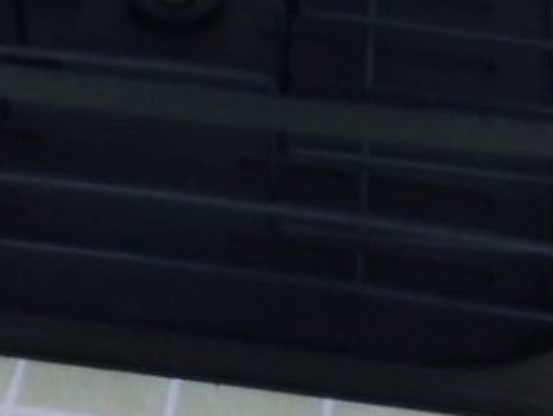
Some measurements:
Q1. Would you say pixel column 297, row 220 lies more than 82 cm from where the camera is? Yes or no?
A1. No.

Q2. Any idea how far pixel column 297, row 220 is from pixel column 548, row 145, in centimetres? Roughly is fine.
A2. My estimate is 13 cm.

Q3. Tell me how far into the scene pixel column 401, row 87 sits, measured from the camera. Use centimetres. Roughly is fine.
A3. It's 43 cm away.

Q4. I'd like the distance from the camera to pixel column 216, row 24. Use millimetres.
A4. 438 mm.

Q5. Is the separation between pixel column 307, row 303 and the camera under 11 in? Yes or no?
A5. No.

